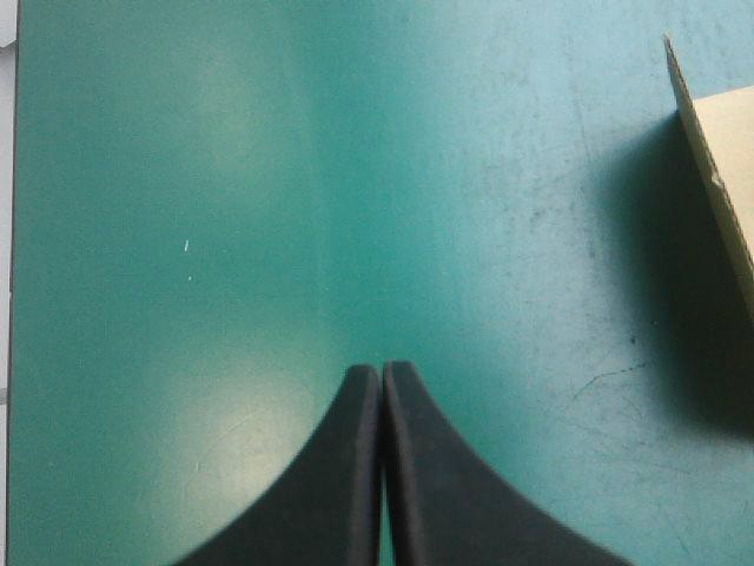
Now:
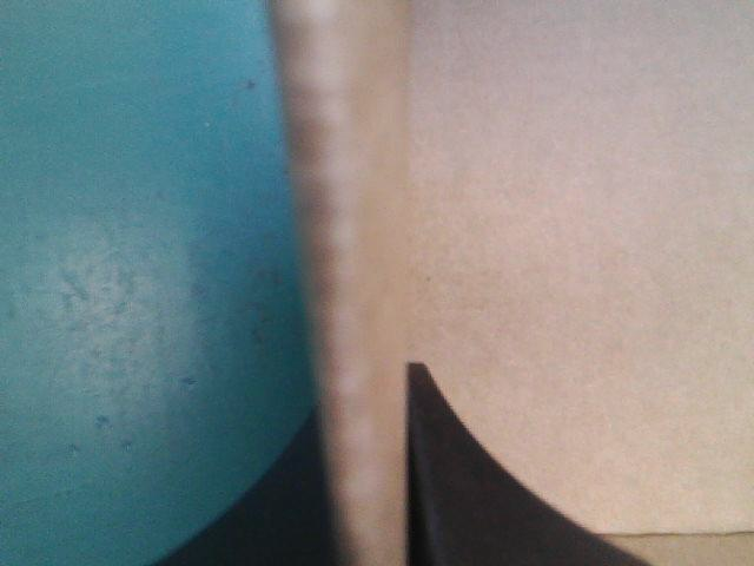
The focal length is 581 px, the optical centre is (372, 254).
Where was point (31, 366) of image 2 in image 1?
[581, 301]
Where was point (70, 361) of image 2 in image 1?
[605, 297]
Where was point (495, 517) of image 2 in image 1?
on the gripper
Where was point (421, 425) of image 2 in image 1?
on the gripper
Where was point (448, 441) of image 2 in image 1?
on the gripper
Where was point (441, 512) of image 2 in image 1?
on the gripper
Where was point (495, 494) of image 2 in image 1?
on the gripper
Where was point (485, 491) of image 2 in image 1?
on the gripper
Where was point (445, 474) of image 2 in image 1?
on the gripper
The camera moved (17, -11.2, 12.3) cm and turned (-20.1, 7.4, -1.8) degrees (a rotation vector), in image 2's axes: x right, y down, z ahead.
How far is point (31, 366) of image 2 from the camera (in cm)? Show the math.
Match in image 1: (581, 301)
Lens distortion: small
With the camera's turn undone = (581, 301) rotated by (20.1, -7.4, 1.8) degrees = (506, 101)
Parallax in x = 506 − 31 = 475 px
Pixels from centre = 506 − 372 = 134 px
Depth = (focal length × move right − pixels from centre × move ahead) / parallax = (581 × 17 − 134 × 12.3) / 475 = (9877 − 1648.2) / 475 = 8228.8 / 475 = 17.3 cm
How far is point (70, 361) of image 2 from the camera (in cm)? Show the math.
Match in image 1: (605, 297)
Lens distortion: small
With the camera's turn undone = (605, 297) rotated by (20.1, -7.4, 1.8) degrees = (529, 97)
Parallax in x = 529 − 70 = 459 px
Pixels from centre = 529 − 372 = 157 px
Depth = (focal length × move right − pixels from centre × move ahead) / parallax = (581 × 17 − 157 × 12.3) / 459 = (9877 − 1931.1) / 459 = 7945.9 / 459 = 17.3 cm
